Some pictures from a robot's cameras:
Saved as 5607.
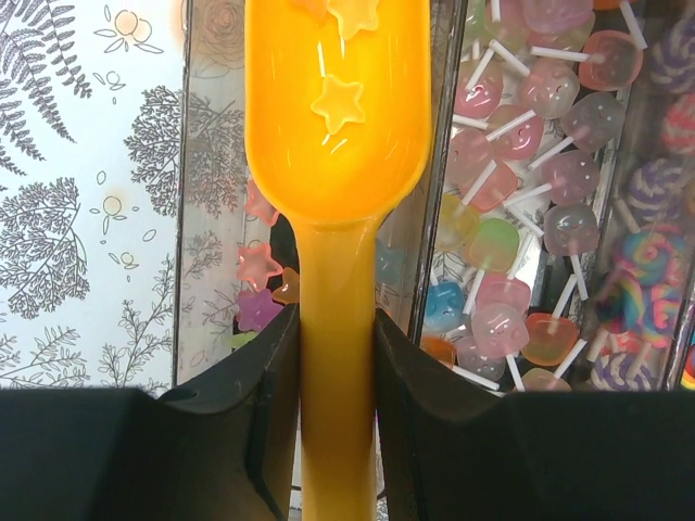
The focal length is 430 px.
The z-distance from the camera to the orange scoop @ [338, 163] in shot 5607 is one hundred twenty-three millimetres.
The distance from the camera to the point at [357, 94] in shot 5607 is one hundred twenty-two millimetres.
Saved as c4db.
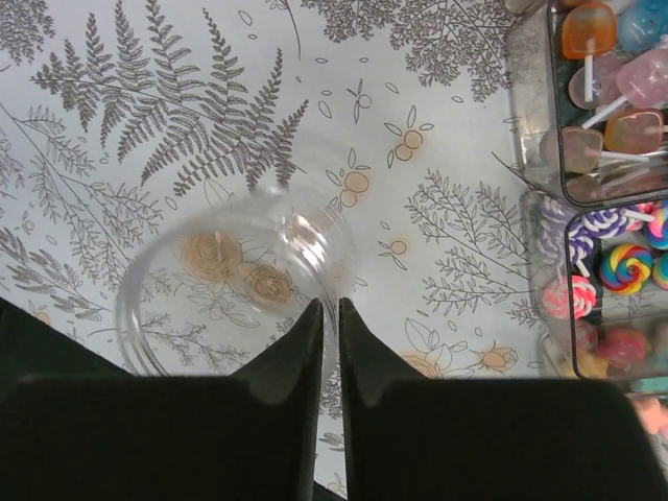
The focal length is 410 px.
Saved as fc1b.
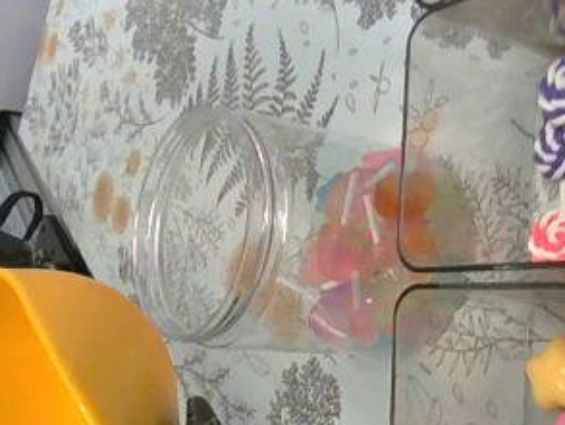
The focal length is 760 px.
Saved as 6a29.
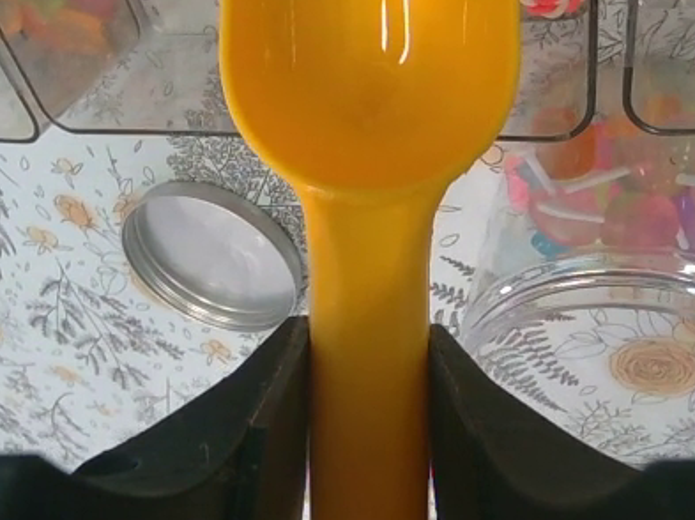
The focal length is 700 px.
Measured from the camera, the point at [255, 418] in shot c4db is forty-three millimetres away.
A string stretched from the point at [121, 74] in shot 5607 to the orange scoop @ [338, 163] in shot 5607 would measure one hundred thirty-two millimetres.
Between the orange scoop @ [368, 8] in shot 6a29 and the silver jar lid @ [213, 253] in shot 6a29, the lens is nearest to the orange scoop.
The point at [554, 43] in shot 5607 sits one hundred sixty-one millimetres from the camera.
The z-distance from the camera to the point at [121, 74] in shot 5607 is one hundred ninety millimetres.
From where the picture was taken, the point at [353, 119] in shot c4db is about two hundred twelve millimetres away.
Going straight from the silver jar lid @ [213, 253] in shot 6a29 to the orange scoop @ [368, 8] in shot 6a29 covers two hundred nine millimetres.
